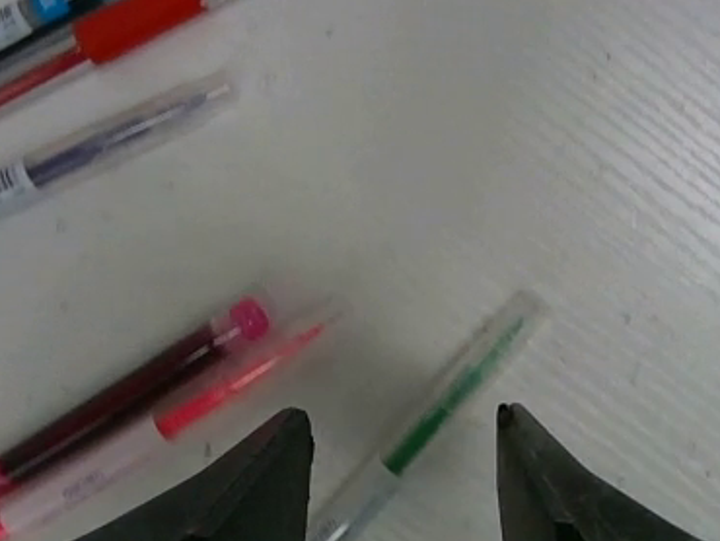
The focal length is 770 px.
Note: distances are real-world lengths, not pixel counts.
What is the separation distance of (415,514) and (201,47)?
121mm

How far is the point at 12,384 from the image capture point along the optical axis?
19.9cm

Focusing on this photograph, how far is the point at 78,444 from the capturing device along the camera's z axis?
191 mm

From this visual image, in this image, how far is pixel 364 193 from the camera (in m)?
0.18

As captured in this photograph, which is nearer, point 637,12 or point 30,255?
point 637,12

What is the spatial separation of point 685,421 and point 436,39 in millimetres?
105

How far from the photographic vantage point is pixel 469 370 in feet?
0.59

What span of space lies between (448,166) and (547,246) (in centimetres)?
2.9

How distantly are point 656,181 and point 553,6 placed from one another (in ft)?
0.15

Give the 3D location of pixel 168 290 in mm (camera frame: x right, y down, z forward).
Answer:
(-46, 5, 191)

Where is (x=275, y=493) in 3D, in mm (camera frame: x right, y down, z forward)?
(-12, 32, 109)

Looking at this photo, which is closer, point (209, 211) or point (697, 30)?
point (697, 30)

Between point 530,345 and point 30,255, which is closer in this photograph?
point 530,345

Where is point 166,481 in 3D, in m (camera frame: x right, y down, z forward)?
(-0.048, 0.053, 0.194)

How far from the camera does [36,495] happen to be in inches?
7.67

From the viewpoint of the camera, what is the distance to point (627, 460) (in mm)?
174

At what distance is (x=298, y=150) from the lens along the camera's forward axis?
18.4 cm

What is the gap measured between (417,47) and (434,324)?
0.06 m

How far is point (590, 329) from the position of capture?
0.571ft

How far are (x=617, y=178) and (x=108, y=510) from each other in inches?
5.88

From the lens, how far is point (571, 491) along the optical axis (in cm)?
9.4
